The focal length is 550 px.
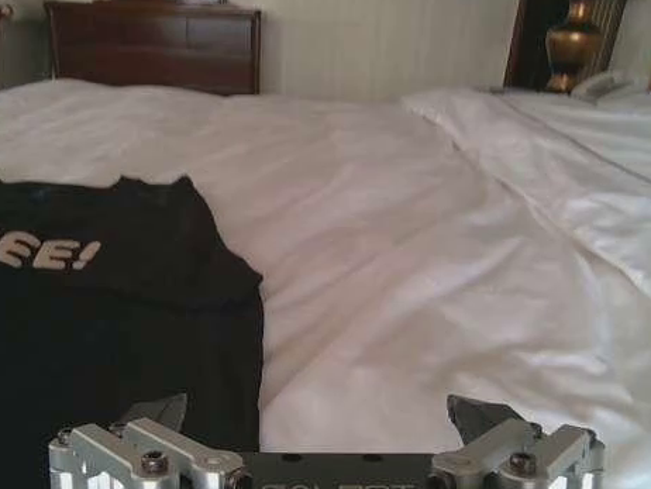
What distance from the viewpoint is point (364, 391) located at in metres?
0.35

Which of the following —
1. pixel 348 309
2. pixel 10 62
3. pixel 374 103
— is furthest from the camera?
pixel 10 62

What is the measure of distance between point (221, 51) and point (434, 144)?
7.500ft

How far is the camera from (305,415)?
33.6cm

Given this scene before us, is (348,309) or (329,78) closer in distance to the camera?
(348,309)

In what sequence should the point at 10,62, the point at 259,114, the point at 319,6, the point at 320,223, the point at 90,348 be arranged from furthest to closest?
1. the point at 319,6
2. the point at 10,62
3. the point at 259,114
4. the point at 320,223
5. the point at 90,348

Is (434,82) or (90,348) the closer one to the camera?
(90,348)

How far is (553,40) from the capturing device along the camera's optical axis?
94.70 inches

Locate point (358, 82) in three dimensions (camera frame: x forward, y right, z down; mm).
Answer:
(3672, 210, -1050)

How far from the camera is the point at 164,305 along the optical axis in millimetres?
463

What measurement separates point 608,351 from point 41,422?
0.43 m

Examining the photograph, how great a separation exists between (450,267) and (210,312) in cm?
23.2

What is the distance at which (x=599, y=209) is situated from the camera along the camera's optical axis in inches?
28.00

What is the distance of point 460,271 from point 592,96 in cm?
188.2

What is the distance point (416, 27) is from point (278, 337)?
137.94 inches

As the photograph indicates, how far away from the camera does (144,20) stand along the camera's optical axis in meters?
3.00

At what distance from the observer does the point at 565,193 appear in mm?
784

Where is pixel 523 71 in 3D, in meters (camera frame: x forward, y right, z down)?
(3.580, 1.231, -1.079)

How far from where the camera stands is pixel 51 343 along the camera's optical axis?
406mm

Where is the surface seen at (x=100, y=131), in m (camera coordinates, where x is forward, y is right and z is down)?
(1.043, -0.430, -0.216)

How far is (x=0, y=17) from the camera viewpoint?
2.69m

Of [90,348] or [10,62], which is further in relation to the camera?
[10,62]

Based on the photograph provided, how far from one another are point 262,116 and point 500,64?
2.83 metres
